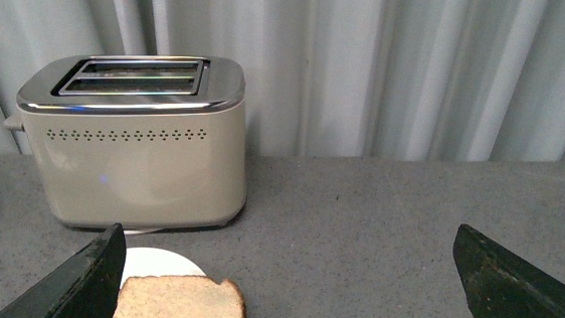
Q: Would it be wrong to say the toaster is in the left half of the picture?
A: no
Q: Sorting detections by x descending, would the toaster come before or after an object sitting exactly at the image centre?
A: after
